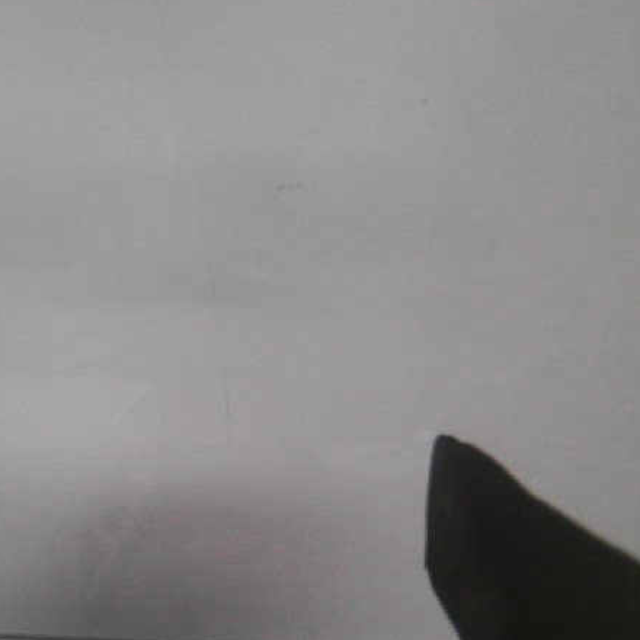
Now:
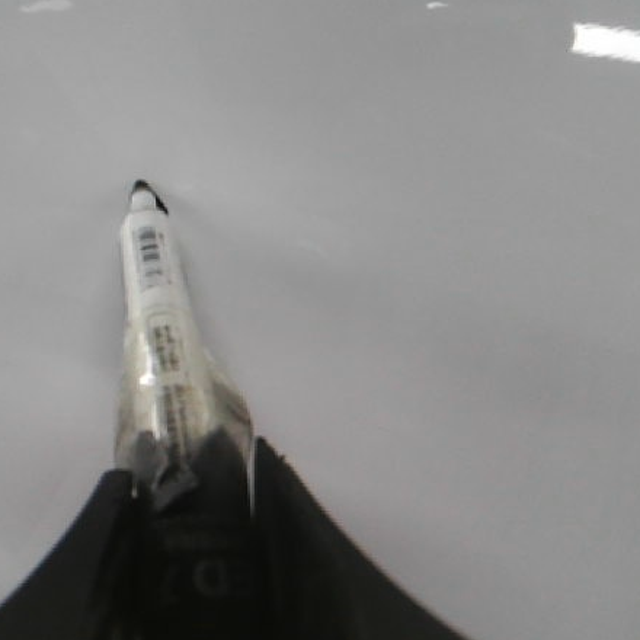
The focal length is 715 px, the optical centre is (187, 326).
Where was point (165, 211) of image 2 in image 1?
out of view
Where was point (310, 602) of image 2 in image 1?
on the gripper
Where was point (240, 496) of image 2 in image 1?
on the gripper
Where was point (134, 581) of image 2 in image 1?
on the gripper
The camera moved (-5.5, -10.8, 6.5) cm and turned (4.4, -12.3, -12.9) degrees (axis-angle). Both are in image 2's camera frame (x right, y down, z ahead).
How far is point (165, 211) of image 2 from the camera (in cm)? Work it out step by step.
Match in image 1: out of view, so can't triangulate
Depth by eye ≈ 20.9 cm
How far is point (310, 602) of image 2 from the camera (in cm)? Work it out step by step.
Match in image 1: it moves with the camera, so can't triangulate
Depth by eye ≈ 7.5 cm
